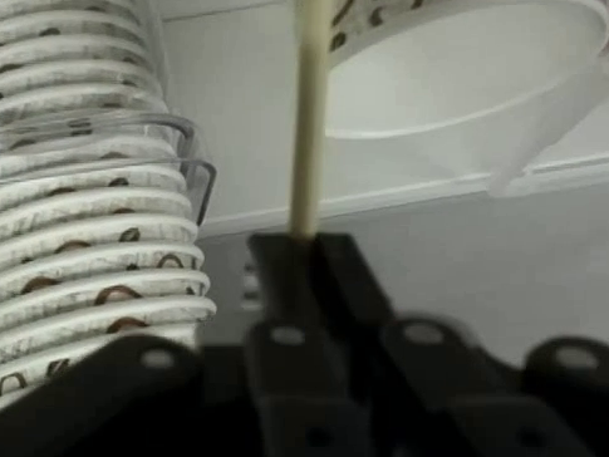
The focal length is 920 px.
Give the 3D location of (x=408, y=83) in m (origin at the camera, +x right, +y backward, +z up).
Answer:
(0.032, -0.308, 0.047)

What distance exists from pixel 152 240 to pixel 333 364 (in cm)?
17.9

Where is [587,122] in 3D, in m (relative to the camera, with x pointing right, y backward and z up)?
(0.124, -0.447, 0.048)

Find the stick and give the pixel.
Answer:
[314, 34]

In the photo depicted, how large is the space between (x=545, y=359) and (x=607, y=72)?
20.1 cm

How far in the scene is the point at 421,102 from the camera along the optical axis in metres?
0.31

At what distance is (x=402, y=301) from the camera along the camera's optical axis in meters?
0.43

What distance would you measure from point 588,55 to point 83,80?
15.4 centimetres

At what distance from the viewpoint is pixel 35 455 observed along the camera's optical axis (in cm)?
9.7

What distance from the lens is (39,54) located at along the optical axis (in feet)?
0.98

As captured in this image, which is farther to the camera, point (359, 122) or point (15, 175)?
point (359, 122)

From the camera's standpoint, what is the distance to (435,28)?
29.9cm

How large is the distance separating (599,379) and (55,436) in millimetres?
68

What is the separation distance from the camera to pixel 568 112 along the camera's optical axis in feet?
1.13

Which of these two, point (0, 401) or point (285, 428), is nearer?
point (285, 428)

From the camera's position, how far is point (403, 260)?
435mm

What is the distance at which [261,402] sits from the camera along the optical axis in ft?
0.35

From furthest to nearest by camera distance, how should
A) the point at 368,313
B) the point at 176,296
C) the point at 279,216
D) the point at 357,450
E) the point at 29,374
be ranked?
1. the point at 279,216
2. the point at 176,296
3. the point at 29,374
4. the point at 368,313
5. the point at 357,450
